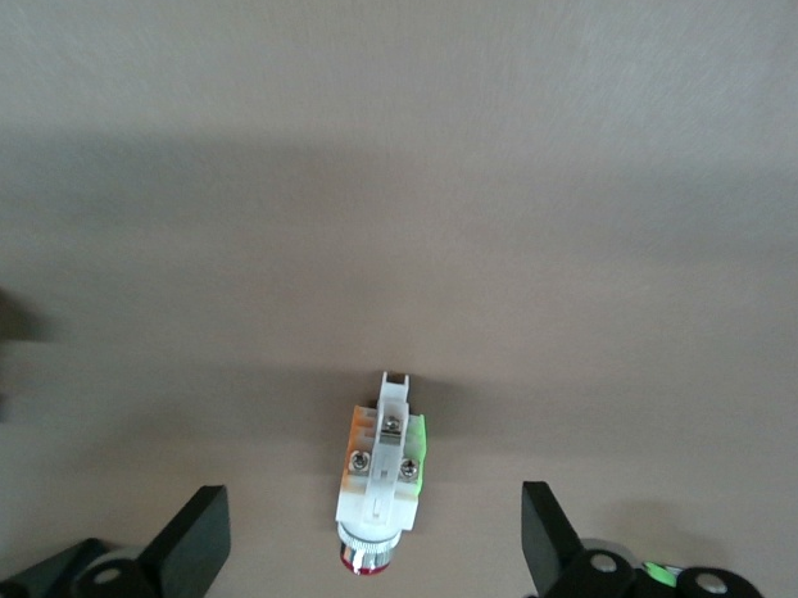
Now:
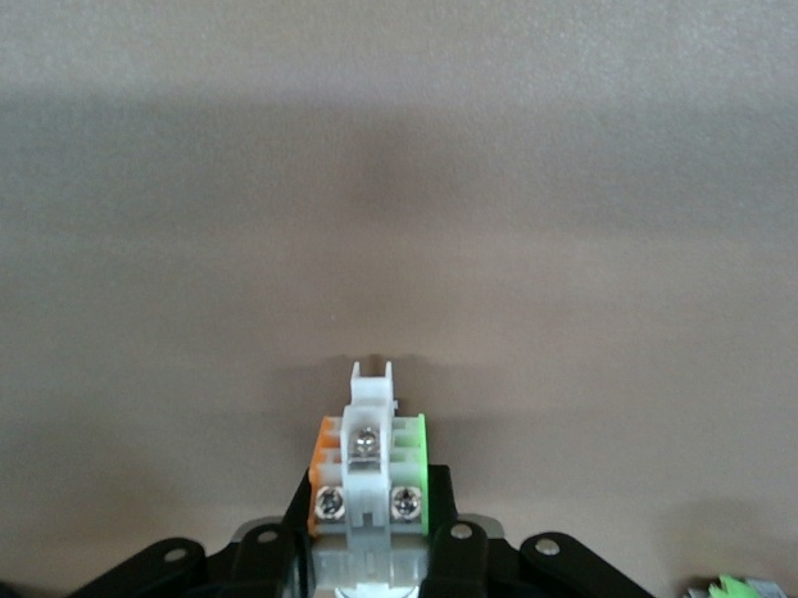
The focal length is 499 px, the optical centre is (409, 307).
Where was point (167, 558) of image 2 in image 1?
on the gripper
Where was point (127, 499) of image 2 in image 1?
[200, 480]
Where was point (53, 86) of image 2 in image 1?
[195, 198]
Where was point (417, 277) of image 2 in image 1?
[423, 328]
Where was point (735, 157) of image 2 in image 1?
[638, 257]
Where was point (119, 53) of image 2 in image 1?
[240, 179]
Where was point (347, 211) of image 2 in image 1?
[377, 282]
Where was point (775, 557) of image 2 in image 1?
[686, 549]
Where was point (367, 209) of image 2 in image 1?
[391, 282]
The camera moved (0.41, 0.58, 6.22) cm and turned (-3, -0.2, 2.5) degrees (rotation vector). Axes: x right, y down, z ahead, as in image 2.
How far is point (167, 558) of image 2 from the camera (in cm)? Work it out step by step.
Match in image 1: it moves with the camera, so can't triangulate
Estimated depth ≈ 10.6 cm
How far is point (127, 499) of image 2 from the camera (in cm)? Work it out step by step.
Match in image 1: (200, 480)
Lens distortion: small
With the camera's turn undone = (200, 480) rotated by (3, 0.2, -2.5) degrees = (213, 460)
Disparity in x = 213 - 127 = 86 px
Pixels from centre = 213 - 409 = -196 px
Depth = (focal length · move right - pixels from centre · move ahead) / disparity = (499 · 0.41 - (-196) · 6.22) / 86 = (204.59 - (-1219.12)) / 86 = 1423.71 / 86 = 16.6 cm
